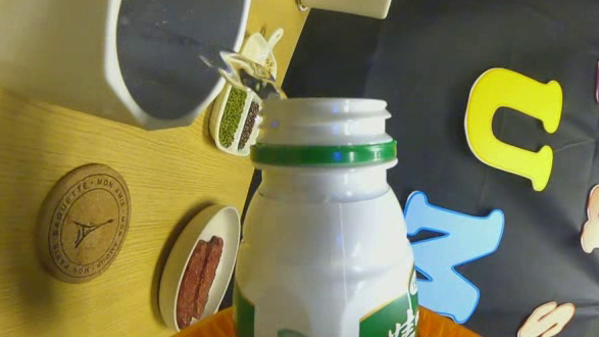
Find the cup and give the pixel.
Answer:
[80, 15]

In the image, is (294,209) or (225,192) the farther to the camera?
(225,192)

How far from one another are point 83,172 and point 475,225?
29.42 inches

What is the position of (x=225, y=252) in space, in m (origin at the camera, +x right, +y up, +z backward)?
(-0.099, -0.125, -0.417)

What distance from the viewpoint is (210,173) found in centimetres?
39.1

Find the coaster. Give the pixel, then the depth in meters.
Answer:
(84,223), 0.178 meters

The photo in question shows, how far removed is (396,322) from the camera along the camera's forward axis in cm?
8.3

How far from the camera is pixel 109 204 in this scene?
203mm

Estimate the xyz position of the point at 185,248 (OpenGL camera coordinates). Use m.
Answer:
(-0.110, -0.086, -0.297)

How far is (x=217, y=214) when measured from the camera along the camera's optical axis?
0.362m

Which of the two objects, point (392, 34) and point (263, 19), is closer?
point (263, 19)

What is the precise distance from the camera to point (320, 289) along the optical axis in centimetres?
7.8

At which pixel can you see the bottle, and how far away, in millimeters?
[325,272], 78 millimeters

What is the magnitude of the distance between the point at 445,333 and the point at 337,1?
0.531 meters

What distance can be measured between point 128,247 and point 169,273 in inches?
2.44

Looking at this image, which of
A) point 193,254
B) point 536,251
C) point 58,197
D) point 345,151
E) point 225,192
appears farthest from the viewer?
point 536,251

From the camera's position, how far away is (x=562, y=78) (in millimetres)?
632

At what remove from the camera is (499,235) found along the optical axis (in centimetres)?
67.0

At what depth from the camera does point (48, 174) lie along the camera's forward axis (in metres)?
0.147

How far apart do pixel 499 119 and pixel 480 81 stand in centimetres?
11.3
